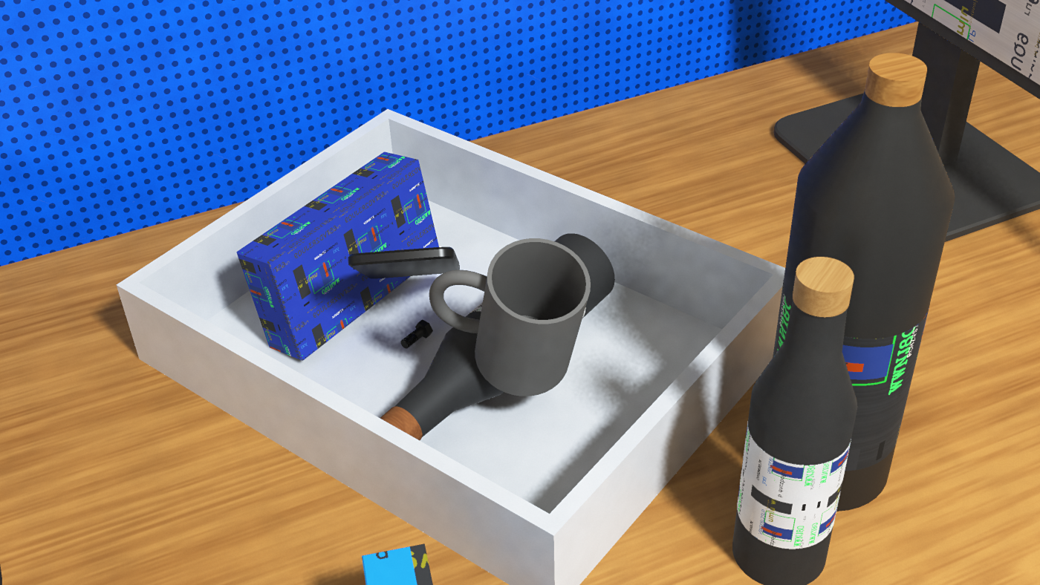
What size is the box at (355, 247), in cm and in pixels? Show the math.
Real size ≈ 16.9 cm
Edge pixels: (257, 314), (427, 199)
Size in pixels = sqrt((427 - 257)^2 + (314 - 199)^2) = 205 px
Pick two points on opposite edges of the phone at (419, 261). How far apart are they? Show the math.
Real size ≈ 7.3 cm
Edge pixels: (350, 267), (457, 259)
Size in pixels = sqrt((457 - 350)^2 + (267 - 259)^2) = 107 px
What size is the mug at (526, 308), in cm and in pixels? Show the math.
Real size ≈ 9.6 cm
Edge pixels: (475, 347), (584, 265)
Size in pixels = sqrt((584 - 475)^2 + (347 - 265)^2) = 136 px
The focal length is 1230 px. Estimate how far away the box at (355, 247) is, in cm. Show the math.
Depth = focal length * real size / size in pixels = 1230 * 16.9 / 205 = 101.4 cm
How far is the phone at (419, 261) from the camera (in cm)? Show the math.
Depth = focal length * real size / size in pixels = 1230 * 7.3 / 107 = 83.9 cm
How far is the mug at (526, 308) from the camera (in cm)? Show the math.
Depth = focal length * real size / size in pixels = 1230 * 9.6 / 136 = 86.8 cm
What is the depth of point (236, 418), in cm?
90.7
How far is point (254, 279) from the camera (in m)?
0.916
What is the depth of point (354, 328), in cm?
97.6
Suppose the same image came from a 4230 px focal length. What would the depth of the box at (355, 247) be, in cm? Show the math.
Depth = focal length * real size / size in pixels = 4230 * 16.9 / 205 = 348.7 cm
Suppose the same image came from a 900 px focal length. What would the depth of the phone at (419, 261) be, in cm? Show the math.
Depth = focal length * real size / size in pixels = 900 * 7.3 / 107 = 61.4 cm
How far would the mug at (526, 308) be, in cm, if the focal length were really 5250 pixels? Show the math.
Depth = focal length * real size / size in pixels = 5250 * 9.6 / 136 = 370.6 cm
